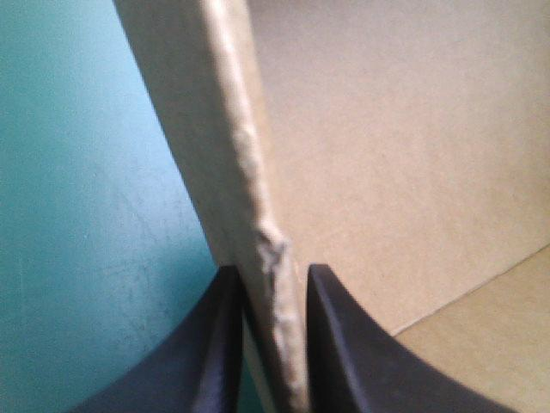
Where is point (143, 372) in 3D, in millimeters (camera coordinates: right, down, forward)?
(-21, 30, 70)

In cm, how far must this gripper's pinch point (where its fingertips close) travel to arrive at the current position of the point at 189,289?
18.6

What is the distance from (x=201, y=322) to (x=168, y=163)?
0.247 metres

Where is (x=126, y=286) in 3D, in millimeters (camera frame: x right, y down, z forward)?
(-95, 66, 281)

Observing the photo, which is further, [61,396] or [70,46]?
[70,46]

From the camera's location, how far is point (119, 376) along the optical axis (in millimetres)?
262

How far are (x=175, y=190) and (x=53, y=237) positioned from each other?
84 millimetres

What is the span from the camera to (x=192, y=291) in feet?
0.958

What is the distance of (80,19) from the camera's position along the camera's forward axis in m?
0.345

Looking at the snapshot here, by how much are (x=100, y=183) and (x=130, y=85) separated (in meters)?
0.085

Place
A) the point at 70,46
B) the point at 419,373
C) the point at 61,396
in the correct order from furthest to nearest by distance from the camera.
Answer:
the point at 70,46, the point at 61,396, the point at 419,373

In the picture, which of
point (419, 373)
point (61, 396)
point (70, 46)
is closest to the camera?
point (419, 373)

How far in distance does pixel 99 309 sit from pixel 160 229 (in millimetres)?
63

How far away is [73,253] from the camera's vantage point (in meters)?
0.279

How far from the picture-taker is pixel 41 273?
0.887 ft

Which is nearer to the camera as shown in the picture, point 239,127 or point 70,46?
point 239,127

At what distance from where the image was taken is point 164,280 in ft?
0.948

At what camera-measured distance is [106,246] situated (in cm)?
28.7

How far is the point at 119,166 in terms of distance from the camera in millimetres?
309

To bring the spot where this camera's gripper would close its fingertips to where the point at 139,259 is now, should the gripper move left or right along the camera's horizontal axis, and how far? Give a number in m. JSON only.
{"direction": "left", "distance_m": 0.091}

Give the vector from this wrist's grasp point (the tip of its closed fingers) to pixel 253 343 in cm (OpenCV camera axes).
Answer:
(-0.7, 1.6, 0.7)

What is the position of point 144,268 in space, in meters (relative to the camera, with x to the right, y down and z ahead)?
(-0.086, 0.056, 0.288)

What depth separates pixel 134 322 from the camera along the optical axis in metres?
0.275

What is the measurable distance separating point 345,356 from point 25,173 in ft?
0.928

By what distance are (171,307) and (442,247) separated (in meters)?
0.174

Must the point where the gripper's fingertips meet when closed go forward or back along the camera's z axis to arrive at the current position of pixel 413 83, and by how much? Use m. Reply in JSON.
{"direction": "forward", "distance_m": 0.078}

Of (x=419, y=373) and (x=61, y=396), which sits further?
(x=61, y=396)
